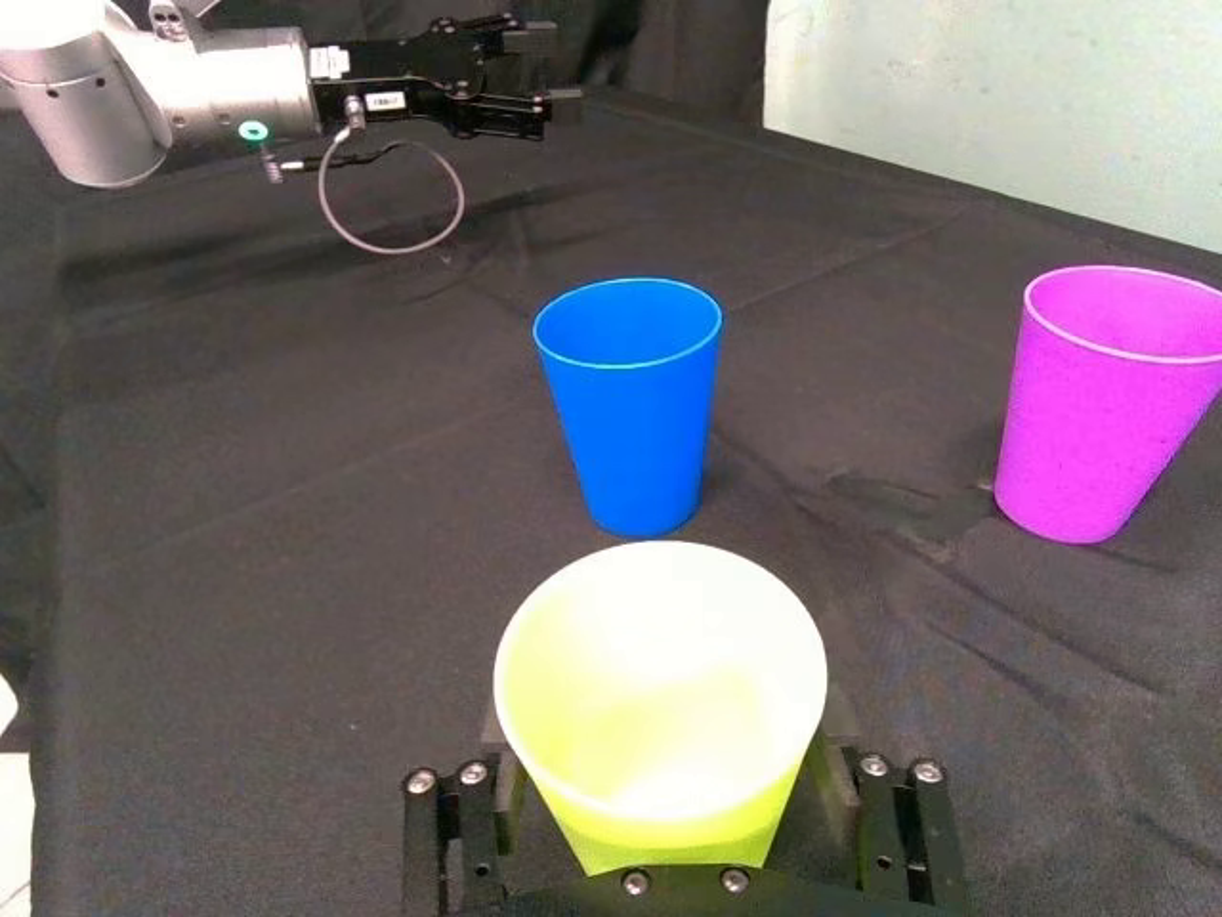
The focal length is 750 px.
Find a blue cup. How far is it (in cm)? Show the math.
Pixel: (625, 344)
Endpoints: (614, 281), (687, 518)
Apparent size = sqrt((687 - 614)^2 + (518 - 281)^2) = 248 px
Physical size ≈ 9.3 cm
Depth = focal length * physical size / apparent size = 750 * 9.3 / 248 = 28.1 cm
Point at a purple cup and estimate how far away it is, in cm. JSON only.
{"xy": [1117, 358], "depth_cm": 21.4}
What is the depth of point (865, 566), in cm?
26.9
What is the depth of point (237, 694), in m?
0.248
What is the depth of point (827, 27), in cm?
93.5
